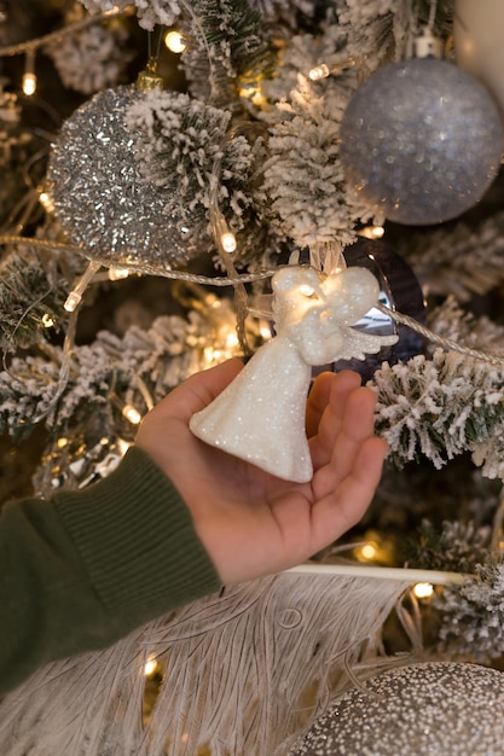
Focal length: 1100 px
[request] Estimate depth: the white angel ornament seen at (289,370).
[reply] about 42.5 centimeters
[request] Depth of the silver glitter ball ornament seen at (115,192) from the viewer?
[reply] about 47.4 centimeters
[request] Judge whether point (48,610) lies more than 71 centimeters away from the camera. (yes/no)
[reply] no
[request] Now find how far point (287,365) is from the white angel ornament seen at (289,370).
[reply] about 0.2 centimeters
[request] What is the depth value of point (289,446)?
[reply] about 42.7 centimeters
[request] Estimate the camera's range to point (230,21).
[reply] about 45.8 centimeters
